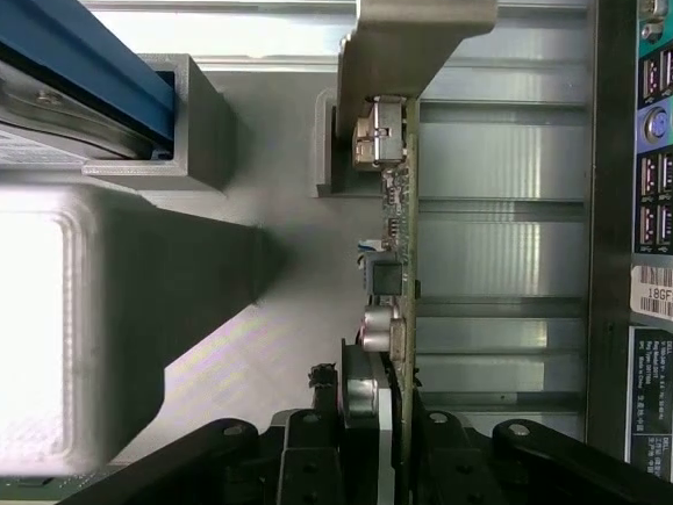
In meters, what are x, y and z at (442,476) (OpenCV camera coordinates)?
(0.019, 0.041, 0.084)

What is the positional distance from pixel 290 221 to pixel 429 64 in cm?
11.2

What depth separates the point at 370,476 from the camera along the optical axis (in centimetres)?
10.7

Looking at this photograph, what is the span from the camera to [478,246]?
0.188 meters

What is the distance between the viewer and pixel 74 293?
0.138 ft

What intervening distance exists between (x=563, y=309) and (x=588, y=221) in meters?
0.039

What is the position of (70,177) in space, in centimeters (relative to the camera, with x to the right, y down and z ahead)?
(-10.5, -3.0, 17.9)

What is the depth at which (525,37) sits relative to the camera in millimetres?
184

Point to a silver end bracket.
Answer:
[407,22]

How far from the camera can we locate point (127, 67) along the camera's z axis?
0.113 metres

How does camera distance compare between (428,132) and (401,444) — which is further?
(428,132)

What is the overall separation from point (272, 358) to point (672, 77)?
0.175m

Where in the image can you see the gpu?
(402, 232)

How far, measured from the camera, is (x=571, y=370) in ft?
0.621

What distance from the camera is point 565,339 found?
0.189m

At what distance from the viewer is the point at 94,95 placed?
101mm

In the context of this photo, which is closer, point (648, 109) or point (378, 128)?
point (378, 128)

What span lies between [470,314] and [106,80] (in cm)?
15.3

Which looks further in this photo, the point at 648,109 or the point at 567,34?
the point at 567,34
